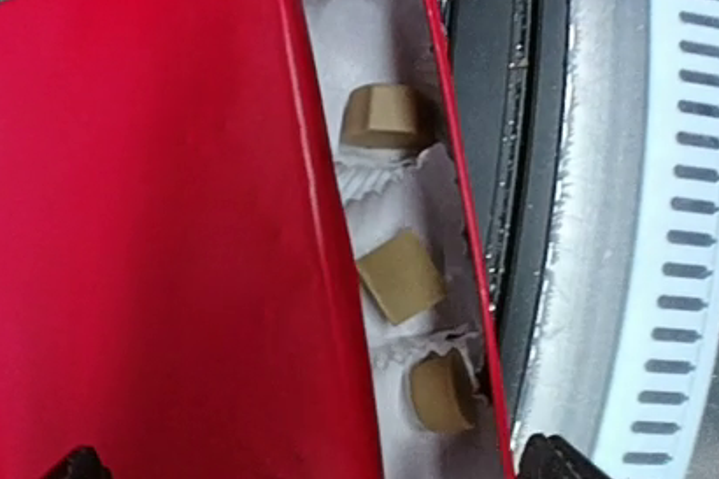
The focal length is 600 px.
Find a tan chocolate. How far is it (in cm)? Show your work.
Location: (400, 278)
Opposite edges: (381, 246), (422, 309)
Span in the image = √((422 - 381)² + (309 - 246)²) = 75 px
Actual span ≈ 2.3 cm
Distance = focal length × actual span / span in the image = 600 × 2.3 / 75 = 18.4 cm
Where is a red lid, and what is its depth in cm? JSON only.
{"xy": [93, 221], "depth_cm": 14.1}
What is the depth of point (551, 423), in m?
0.173
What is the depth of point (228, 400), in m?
0.127
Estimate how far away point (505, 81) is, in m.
0.192
